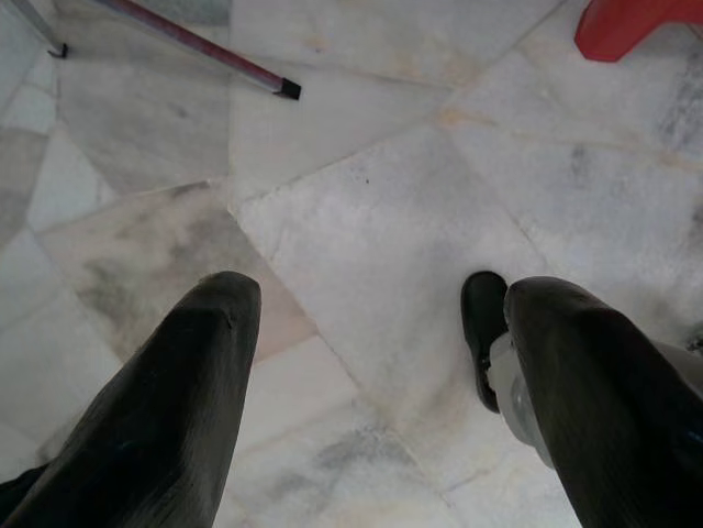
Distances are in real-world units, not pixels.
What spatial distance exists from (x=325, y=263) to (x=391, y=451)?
0.961ft

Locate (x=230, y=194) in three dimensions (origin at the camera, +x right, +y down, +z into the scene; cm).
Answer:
(-19.2, -10.9, 68.8)

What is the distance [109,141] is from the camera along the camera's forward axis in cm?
72.4

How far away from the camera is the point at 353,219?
2.164ft

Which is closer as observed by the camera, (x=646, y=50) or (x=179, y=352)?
(x=179, y=352)

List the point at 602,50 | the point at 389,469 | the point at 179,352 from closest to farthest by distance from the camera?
the point at 179,352
the point at 602,50
the point at 389,469

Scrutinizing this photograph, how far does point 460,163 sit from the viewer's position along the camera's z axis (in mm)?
636

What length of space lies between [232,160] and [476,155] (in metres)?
0.363

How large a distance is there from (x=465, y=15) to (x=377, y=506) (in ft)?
2.365

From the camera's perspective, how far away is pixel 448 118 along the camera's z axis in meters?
0.636

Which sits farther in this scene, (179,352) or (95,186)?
(95,186)

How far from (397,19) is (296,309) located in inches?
17.61

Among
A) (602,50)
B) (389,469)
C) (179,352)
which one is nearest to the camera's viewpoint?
(179,352)

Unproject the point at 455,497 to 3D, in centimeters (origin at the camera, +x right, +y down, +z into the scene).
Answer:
(14.4, 33.5, 64.7)

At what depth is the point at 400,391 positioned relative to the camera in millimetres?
655

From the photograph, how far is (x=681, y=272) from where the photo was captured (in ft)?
1.979

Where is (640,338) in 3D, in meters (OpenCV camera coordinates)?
(0.045, 0.011, 0.070)

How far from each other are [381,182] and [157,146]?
362mm

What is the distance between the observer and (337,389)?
26.40 inches

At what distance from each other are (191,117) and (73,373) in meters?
0.476

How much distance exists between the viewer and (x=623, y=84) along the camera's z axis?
60.2cm

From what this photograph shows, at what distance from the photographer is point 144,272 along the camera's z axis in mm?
722
